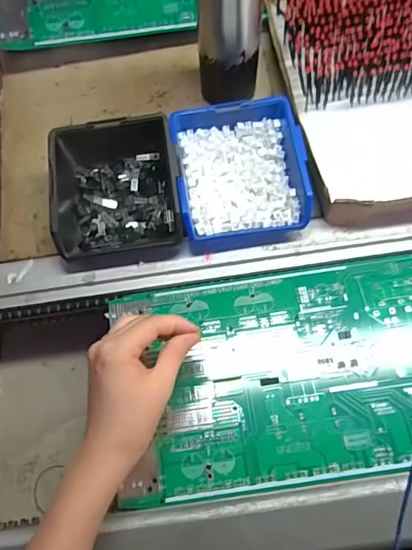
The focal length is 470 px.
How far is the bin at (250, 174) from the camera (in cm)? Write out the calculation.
Edge pixels: (231, 102), (255, 246)
True size ≈ 14.5 cm
Size in pixels = √((255 - 231)² + (246 - 102)²) = 146 px
Depth = focal length × true size / size in pixels = 470 × 14.5 / 146 = 46.7 cm
